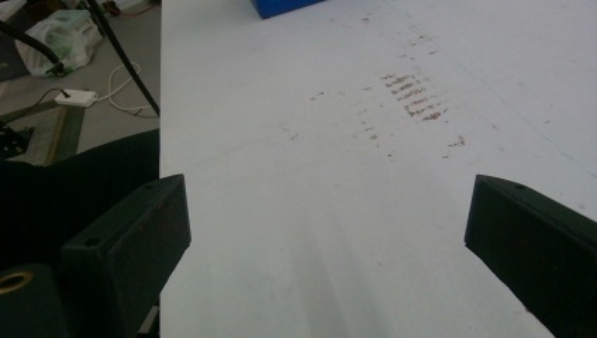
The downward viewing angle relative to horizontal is 52 deg.
